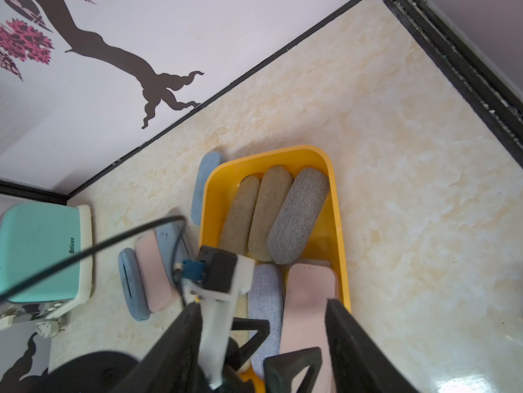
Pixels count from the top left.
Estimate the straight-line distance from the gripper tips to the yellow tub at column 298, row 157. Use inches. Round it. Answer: The fingertips are 13 in from the yellow tub at column 298, row 157.
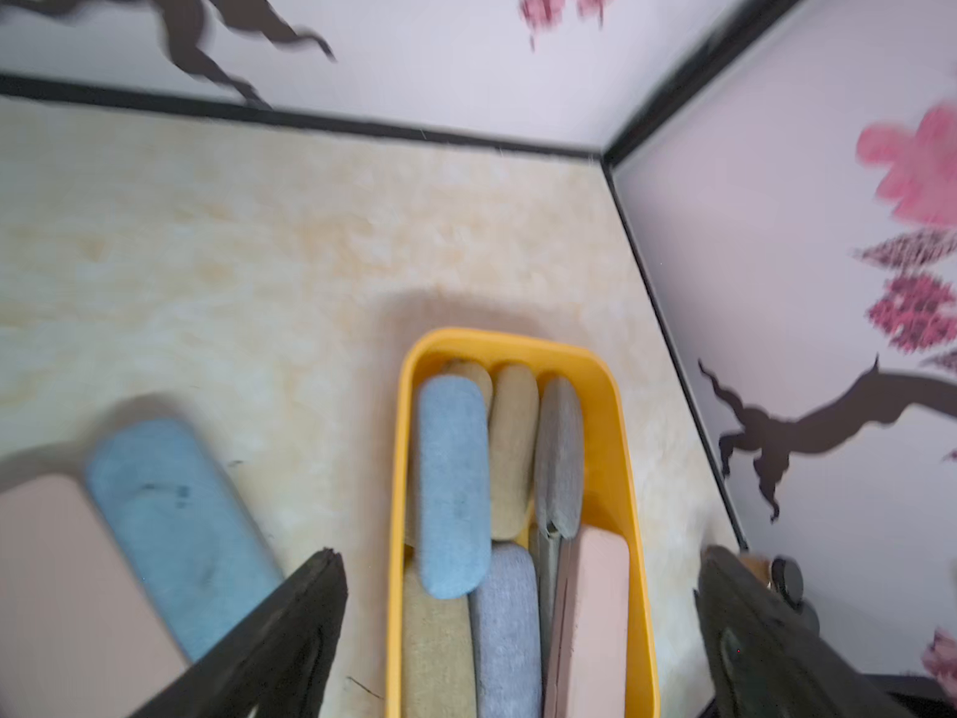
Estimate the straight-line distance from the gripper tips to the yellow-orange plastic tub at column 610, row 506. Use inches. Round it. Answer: The fingertips are 16 in from the yellow-orange plastic tub at column 610, row 506.
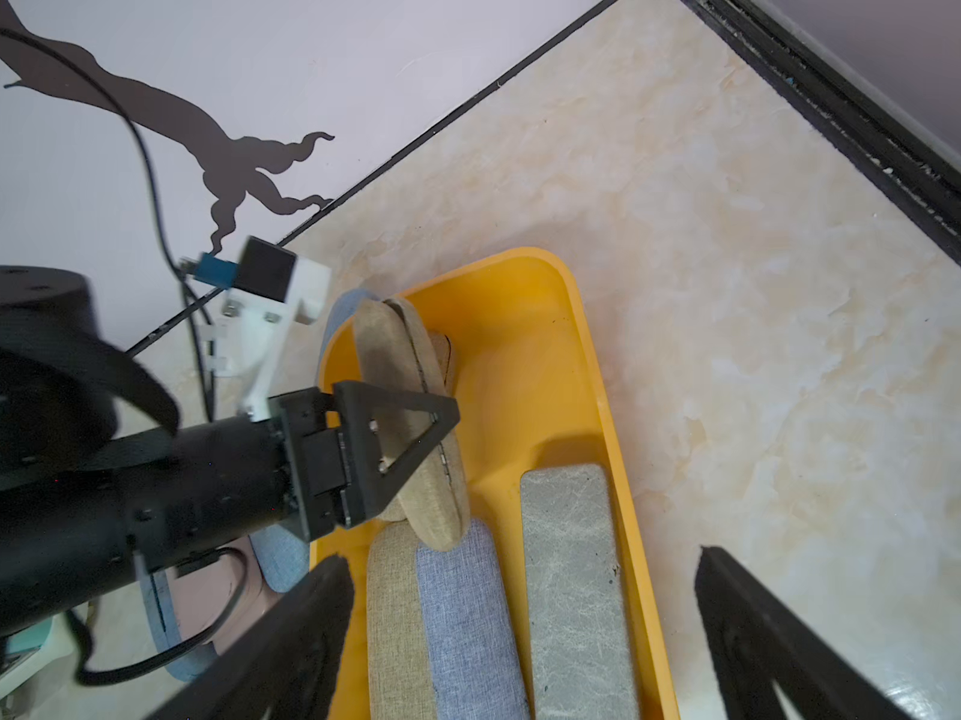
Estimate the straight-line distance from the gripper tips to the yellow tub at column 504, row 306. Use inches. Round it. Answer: The fingertips are 12 in from the yellow tub at column 504, row 306.
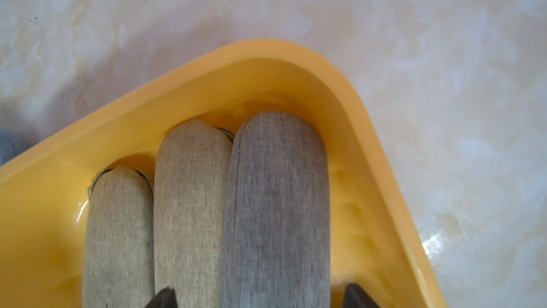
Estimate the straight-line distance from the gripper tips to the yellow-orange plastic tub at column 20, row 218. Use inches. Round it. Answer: The fingertips are 7 in from the yellow-orange plastic tub at column 20, row 218.
